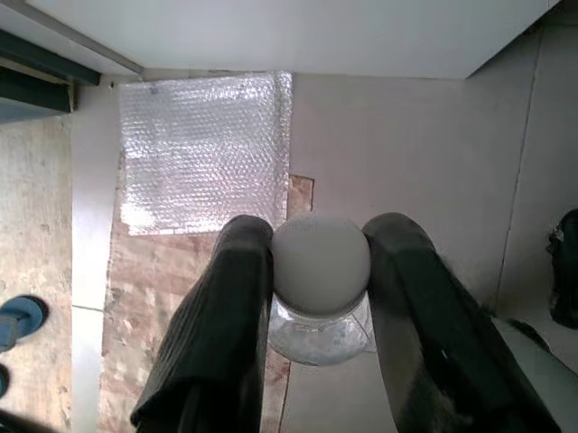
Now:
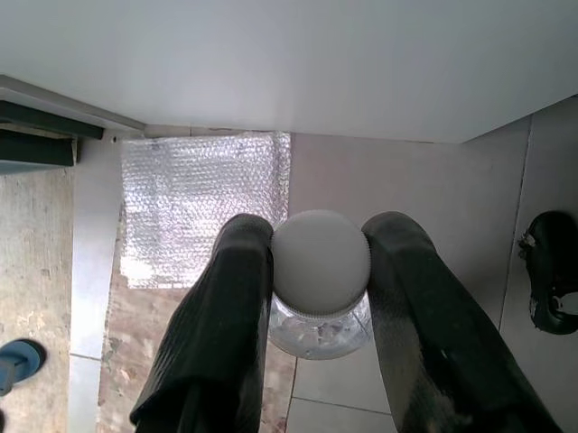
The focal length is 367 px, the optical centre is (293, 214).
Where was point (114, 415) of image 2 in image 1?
[118, 365]
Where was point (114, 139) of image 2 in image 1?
[111, 84]
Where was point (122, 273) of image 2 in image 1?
[123, 221]
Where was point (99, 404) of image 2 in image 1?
[103, 354]
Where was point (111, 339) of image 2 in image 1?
[113, 290]
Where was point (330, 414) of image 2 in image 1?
hidden
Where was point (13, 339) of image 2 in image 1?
[14, 296]
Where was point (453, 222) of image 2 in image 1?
[456, 159]
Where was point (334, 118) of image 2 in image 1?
[337, 44]
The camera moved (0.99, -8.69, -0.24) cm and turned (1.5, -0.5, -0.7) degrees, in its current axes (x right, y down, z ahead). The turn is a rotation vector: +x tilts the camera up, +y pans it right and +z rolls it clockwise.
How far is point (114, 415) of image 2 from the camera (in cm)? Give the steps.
Match in image 1: (118, 365)
Lens distortion: small
With the camera's turn undone = (118, 365) rotated by (-1.5, 0.5, 0.7) degrees = (118, 374)
Disparity in y = 374 - 415 = -41 px
Pixels from centre = 374 - 214 = 160 px
Depth = (focal length * move down - pixels from centre * move ahead) / disparity = (367 * (-8.69) - 160 * (-0.24)) / (-41) = (-3189.23 - (-38.4)) / (-41) = -3150.83 / (-41) = 76.8 cm
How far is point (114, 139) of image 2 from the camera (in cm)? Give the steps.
Match in image 1: (111, 84)
Lens distortion: small
With the camera's turn undone = (111, 84) rotated by (-1.5, 0.5, 0.7) degrees = (118, 93)
Disparity in y = 93 - 139 = -46 px
Pixels from centre = 93 - 214 = -121 px
Depth = (focal length * move down - pixels from centre * move ahead) / disparity = (367 * (-8.69) - (-121) * (-0.24)) / (-46) = (-3189.23 - 29.04) / (-46) = -3218.27 / (-46) = 70.0 cm
